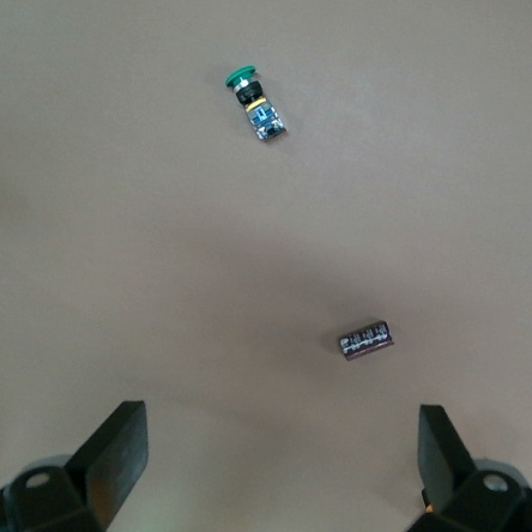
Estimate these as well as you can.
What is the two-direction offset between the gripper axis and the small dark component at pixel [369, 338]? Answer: It's 7.6 cm right and 9.5 cm down in the gripper's frame.
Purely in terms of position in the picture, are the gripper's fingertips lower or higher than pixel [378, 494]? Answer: The gripper's fingertips are higher in the picture.
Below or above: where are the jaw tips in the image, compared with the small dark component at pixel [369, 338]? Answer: The jaw tips appear below the small dark component at pixel [369, 338] in the image.
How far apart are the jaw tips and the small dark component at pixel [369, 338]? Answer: Looks like 40.3 cm.
